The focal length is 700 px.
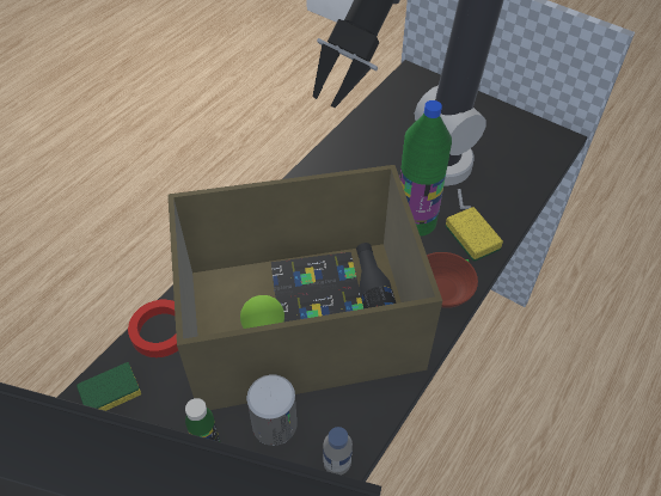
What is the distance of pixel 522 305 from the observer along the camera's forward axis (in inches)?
86.02

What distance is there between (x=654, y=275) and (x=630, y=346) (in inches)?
12.18

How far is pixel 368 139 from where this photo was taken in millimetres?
1607

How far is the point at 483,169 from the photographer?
1550mm

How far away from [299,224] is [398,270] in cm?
20.6

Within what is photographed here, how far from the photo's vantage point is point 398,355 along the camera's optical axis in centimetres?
117.5

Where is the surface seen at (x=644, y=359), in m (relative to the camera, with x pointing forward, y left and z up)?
(2.072, -0.953, -0.338)

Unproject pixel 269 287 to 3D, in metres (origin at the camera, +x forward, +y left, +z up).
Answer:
(1.345, 0.116, -0.075)

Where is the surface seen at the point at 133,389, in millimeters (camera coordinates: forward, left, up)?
(1191, 329, -236)

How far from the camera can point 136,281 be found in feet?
7.37

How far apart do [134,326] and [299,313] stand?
0.29 m

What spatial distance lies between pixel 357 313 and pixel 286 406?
18.2 centimetres

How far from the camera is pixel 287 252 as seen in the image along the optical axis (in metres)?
1.37

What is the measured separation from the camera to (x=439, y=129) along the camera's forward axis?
4.034ft

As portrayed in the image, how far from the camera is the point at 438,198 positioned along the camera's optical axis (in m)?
1.36

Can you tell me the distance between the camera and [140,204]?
8.030ft

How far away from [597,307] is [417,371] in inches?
46.44

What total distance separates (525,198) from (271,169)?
1.26 meters
